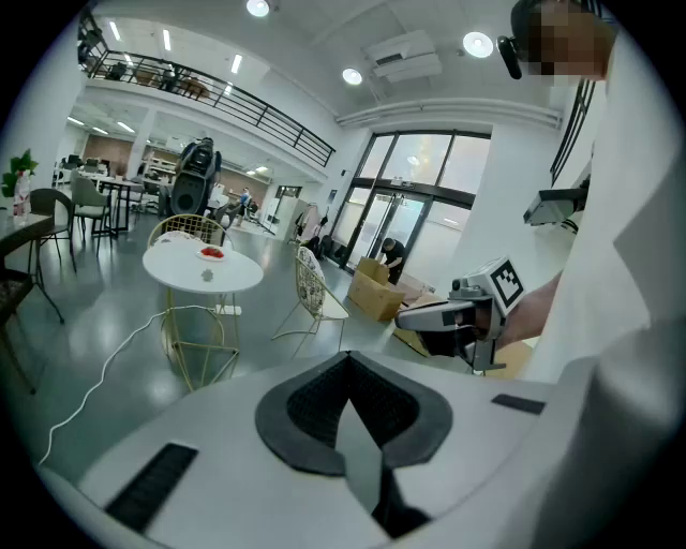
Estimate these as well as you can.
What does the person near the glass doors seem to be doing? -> They seem to be bending over an open cardboard box.
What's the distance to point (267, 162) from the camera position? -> 4.24 meters
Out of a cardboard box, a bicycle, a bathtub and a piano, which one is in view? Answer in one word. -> Box
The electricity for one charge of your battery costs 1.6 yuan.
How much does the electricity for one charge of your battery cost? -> It costs 1.6 yuan per charge.
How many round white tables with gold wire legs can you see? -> Just one
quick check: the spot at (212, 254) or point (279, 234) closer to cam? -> The spot at (212, 254)
